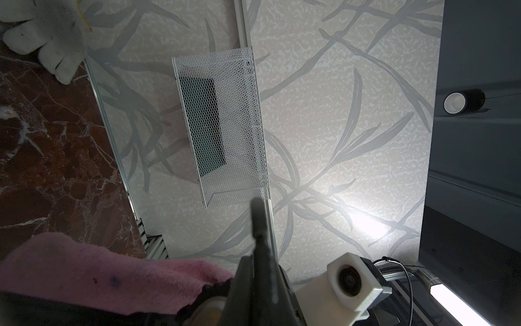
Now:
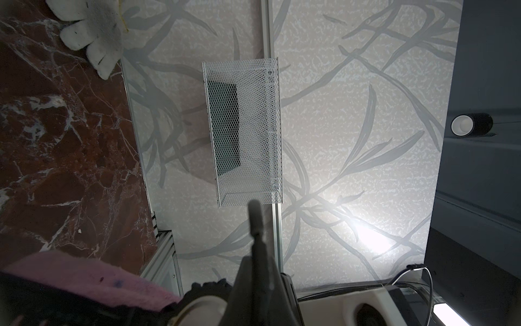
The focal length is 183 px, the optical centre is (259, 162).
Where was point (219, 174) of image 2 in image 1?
[202, 175]
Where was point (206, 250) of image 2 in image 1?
[199, 251]
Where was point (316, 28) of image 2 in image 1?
[294, 12]
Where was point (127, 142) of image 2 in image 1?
[101, 149]
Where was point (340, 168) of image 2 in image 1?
[329, 157]
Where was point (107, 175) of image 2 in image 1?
[79, 186]
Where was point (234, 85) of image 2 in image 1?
[210, 80]
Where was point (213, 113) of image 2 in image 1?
[189, 111]
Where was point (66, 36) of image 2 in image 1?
[11, 39]
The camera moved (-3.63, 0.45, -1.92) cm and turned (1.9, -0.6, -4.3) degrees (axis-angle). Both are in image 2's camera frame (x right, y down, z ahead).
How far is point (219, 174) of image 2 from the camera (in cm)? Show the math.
Match in image 1: (202, 175)
Lens distortion: small
Without the rotation = (202, 175) rotated by (-1.9, 0.6, 4.3) degrees = (203, 177)
Shift in x = 203 - 219 = -16 px
Pixels from centre = 203 - 259 = -56 px
Depth = (focal length * move right - pixels from centre * move ahead) / shift = (183 * (-3.63) - (-56) * (-1.92)) / (-16) = (-664.29 - 107.52) / (-16) = -771.81 / (-16) = 48.2 cm
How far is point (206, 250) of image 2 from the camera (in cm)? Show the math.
Match in image 1: (199, 251)
Lens distortion: small, but non-square pixels can throw off triangulation
Depth: about 65.2 cm
